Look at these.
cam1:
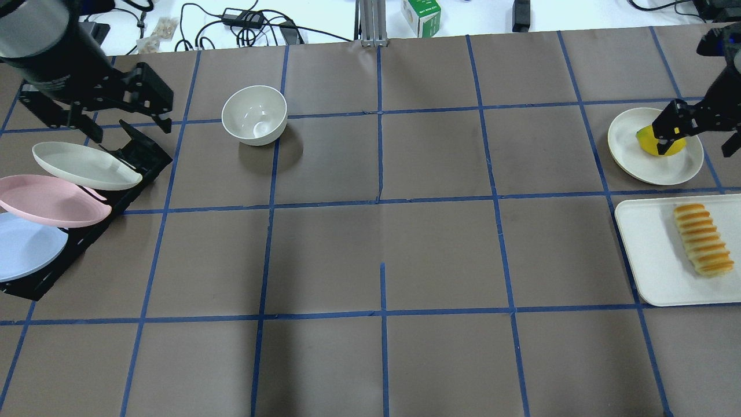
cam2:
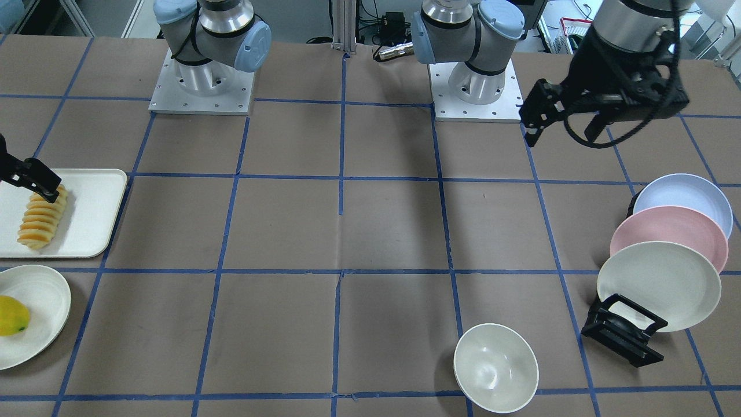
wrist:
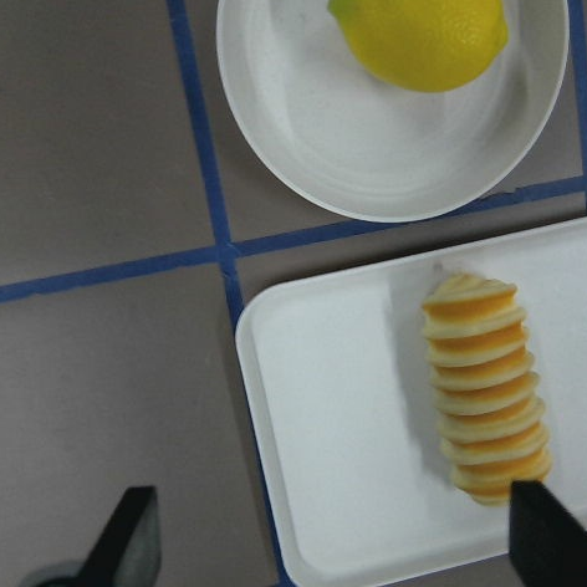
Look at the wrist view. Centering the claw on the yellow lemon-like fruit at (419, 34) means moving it 0.053 meters to the right and 0.169 meters up.
